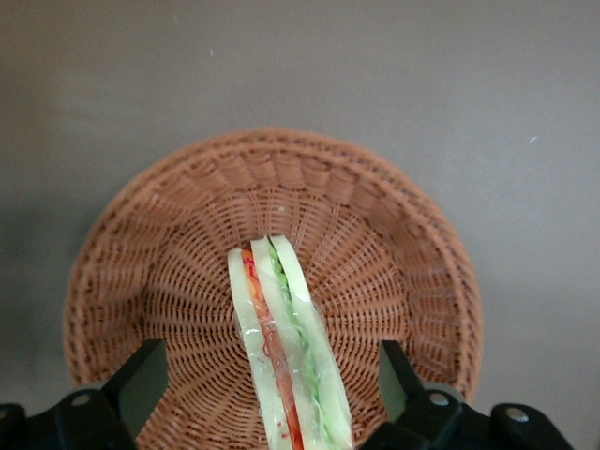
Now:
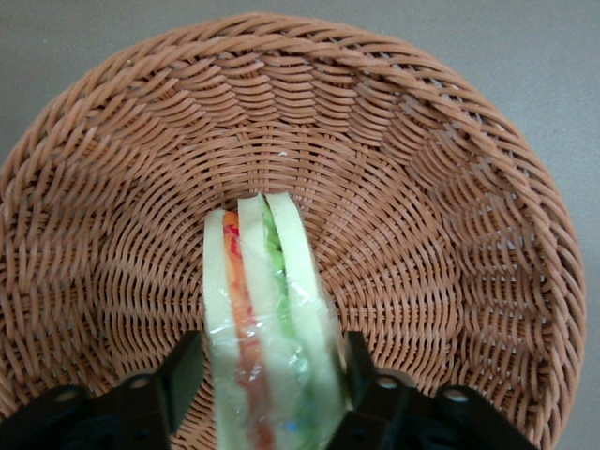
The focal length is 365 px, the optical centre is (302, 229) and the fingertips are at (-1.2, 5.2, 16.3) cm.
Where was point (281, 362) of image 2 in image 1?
[291, 341]
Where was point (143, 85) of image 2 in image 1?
[192, 169]
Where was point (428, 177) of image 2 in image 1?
[382, 226]
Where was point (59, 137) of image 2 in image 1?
[136, 202]
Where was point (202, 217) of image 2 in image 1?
[224, 253]
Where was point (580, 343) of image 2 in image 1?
[478, 338]
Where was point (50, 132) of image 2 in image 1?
[130, 199]
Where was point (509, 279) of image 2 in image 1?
[435, 296]
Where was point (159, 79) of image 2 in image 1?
[203, 165]
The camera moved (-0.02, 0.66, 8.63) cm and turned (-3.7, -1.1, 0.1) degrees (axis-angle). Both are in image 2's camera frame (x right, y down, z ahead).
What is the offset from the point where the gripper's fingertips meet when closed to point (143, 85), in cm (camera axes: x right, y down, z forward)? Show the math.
Same point in image 1: (192, 169)
Lens distortion: small
With the camera's turn undone = (192, 169) rotated by (3.7, 1.1, -0.1) degrees = (198, 145)
Parallax in y = 145 - 85 = 60 px
Pixels from centre = 145 - 229 = -84 px
Depth = (focal length · move down - pixels from centre · move ahead) / parallax = (365 · 0.66 - (-84) · 8.63) / 60 = (240.9 - (-724.92)) / 60 = 965.82 / 60 = 16.1 cm
Right of the camera = (x - centre x) · depth / focal length = (143 - 302) · 16.1 / 365 = -7.0 cm
Down from the camera = (y - centre y) · depth / focal length = (85 - 229) · 16.1 / 365 = -6.4 cm
Offset = (right, down, depth) - fingertips = (-7.0, -6.4, 16.1) - (-1.2, 5.2, 16.3) = (-5.8, -11.6, -0.2) cm
Would the fingertips close on that exact spot? no
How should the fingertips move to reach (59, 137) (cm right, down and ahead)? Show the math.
Same point in image 1: (136, 202)
Lens distortion: small
With the camera's turn undone = (136, 202) rotated by (3.7, 1.1, -0.1) degrees = (143, 179)
Parallax in x = 143 - 59 = 84 px
Pixels from centre = 143 - 302 = -159 px
Depth = (focal length · move right - pixels from centre · move ahead) / parallax = (365 · (-0.02) - (-159) · 8.63) / 84 = (-7.3 - (-1372.17)) / 84 = 1364.87 / 84 = 16.2 cm
Right of the camera ≈ -10.9 cm
Down from the camera ≈ -4.2 cm
Offset = (right, down, depth) - fingertips = (-10.9, -4.2, 16.2) - (-1.2, 5.2, 16.3) = (-9.7, -9.4, -0.1) cm
Would the fingertips close on that exact spot? no
